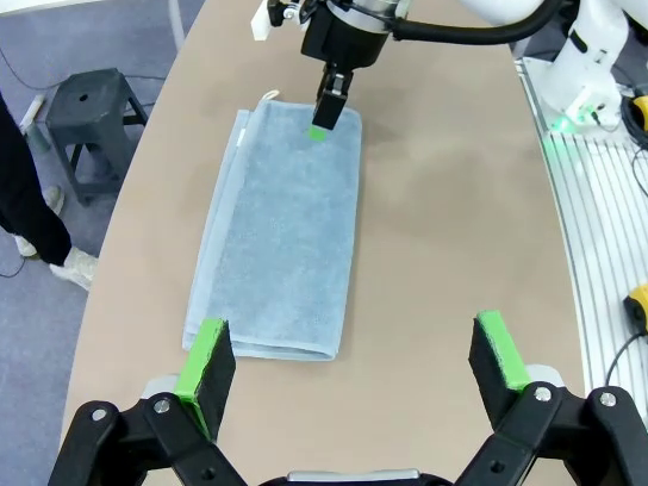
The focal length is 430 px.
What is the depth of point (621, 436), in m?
0.075
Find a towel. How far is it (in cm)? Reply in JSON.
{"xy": [274, 265], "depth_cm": 48.7}
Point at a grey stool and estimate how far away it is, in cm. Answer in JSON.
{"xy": [86, 117], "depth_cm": 118.7}
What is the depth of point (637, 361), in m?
0.594
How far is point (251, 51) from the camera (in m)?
0.684
